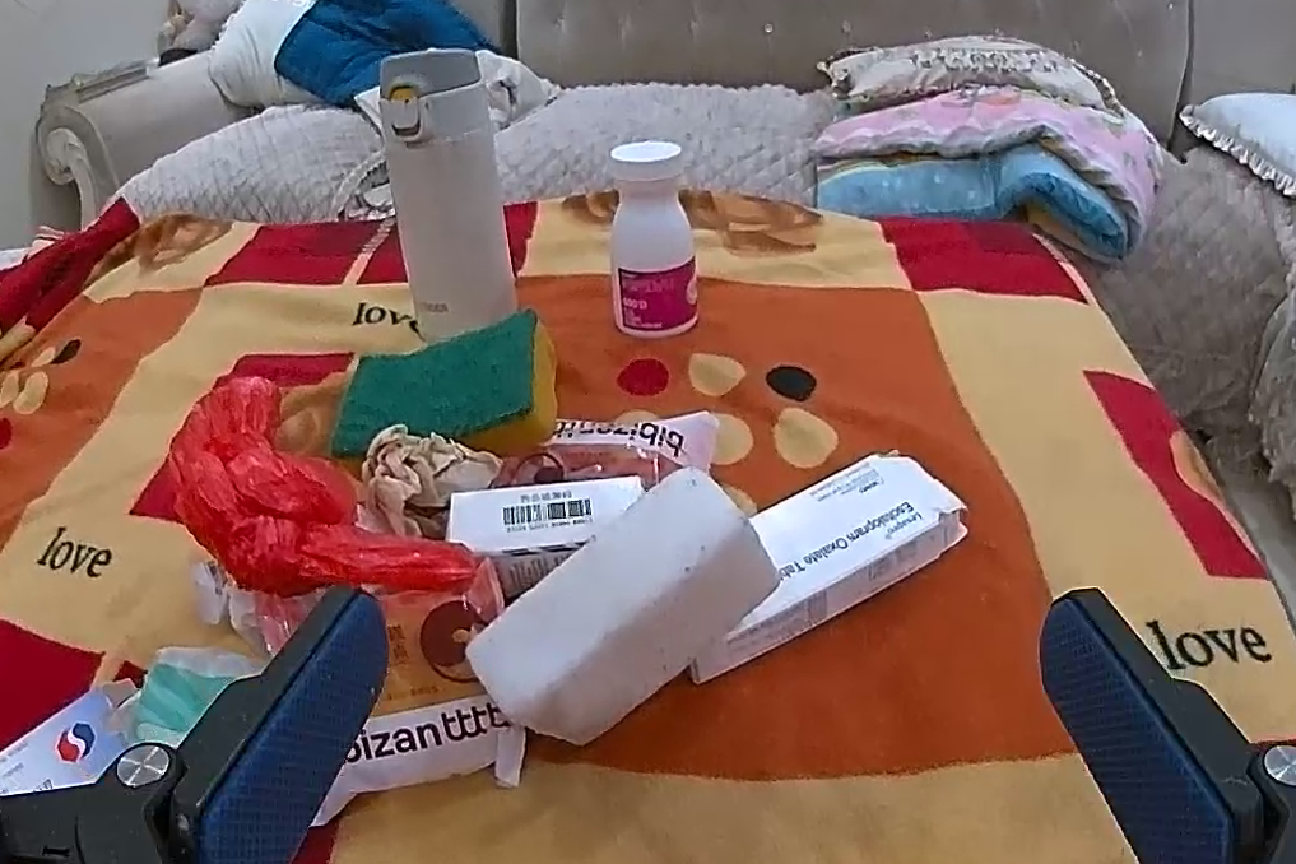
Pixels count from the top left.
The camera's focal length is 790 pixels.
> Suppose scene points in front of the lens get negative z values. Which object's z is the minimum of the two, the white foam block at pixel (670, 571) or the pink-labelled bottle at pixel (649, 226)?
The pink-labelled bottle
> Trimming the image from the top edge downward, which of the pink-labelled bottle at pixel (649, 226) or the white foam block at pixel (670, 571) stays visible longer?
The white foam block
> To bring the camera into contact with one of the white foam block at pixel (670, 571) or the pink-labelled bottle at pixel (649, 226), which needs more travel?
The pink-labelled bottle
